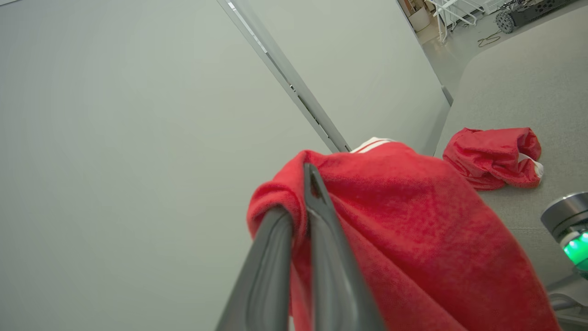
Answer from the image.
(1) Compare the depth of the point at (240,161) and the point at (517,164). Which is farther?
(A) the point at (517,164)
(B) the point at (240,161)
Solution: B
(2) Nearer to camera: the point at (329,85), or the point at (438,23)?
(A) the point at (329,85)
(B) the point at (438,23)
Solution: A
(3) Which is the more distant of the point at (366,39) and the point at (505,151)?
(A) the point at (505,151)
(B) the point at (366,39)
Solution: B
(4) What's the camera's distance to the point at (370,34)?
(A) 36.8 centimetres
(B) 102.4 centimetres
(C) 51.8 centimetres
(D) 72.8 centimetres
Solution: B
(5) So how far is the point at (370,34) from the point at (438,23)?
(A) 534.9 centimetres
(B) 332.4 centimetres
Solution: B
